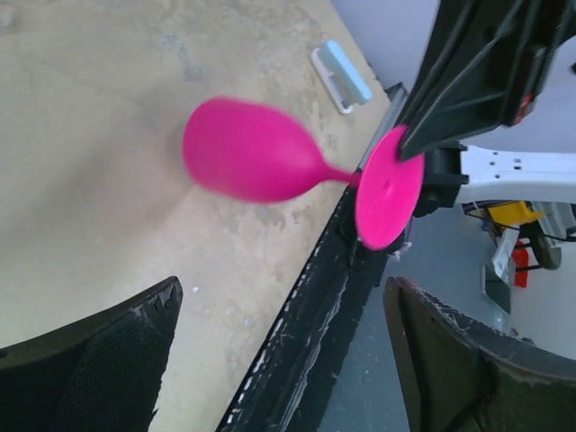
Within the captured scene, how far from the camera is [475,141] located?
75.3 centimetres

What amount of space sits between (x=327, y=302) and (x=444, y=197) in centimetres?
19.7

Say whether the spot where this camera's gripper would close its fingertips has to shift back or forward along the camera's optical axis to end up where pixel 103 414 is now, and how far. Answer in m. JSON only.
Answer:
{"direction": "back", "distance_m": 0.054}

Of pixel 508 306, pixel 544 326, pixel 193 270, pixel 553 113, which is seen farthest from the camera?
pixel 544 326

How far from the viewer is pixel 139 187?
1.172ft

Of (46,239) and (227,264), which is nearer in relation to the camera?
(46,239)

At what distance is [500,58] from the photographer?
0.22 m

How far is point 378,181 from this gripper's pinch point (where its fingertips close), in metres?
0.10

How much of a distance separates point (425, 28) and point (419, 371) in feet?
2.26

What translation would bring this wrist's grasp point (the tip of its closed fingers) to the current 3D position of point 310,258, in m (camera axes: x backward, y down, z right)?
(-0.340, 0.028, 0.027)

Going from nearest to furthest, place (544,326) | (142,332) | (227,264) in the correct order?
(142,332) → (227,264) → (544,326)

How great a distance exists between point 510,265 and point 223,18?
88.0cm

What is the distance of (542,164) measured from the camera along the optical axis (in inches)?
17.56

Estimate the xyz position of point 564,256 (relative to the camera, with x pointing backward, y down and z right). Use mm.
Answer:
(-2649, 296, 1996)

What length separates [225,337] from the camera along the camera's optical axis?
382 mm

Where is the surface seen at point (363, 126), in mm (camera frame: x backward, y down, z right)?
(-637, -148, 125)

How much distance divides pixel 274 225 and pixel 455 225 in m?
0.48

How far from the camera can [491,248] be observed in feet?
2.92

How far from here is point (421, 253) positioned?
662mm

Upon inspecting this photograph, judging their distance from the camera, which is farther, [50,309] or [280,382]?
[280,382]

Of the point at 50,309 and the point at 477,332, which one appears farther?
the point at 50,309

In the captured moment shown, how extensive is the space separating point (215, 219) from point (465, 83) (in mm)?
267

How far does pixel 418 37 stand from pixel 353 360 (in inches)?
21.81

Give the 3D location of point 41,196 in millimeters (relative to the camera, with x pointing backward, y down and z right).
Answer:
(-303, -15, -186)

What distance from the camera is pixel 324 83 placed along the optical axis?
585 millimetres

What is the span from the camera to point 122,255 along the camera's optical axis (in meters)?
0.33

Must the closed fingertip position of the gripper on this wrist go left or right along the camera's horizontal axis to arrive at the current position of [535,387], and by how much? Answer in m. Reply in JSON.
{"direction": "right", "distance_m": 0.038}
